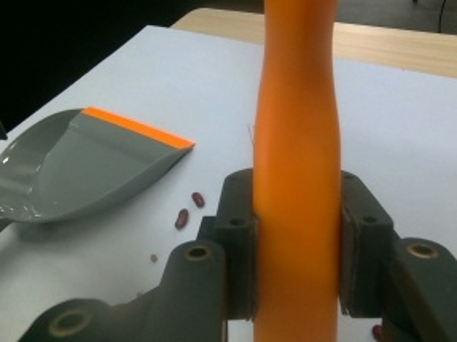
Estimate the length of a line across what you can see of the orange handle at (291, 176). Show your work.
Physical size ~ 2.1 cm
Edge pixels: (255, 176), (339, 176)
Size in the image = 339 - 255 = 84 px
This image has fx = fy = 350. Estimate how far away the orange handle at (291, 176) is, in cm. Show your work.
Distance from the camera = focal length * physical size / size in the image = 350 * 2.1 / 84 = 8.8 cm
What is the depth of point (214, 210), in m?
0.28
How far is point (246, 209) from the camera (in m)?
0.08
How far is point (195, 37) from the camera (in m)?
0.47
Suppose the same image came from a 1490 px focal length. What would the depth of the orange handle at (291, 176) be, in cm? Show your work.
Distance from the camera = focal length * physical size / size in the image = 1490 * 2.1 / 84 = 37.2 cm
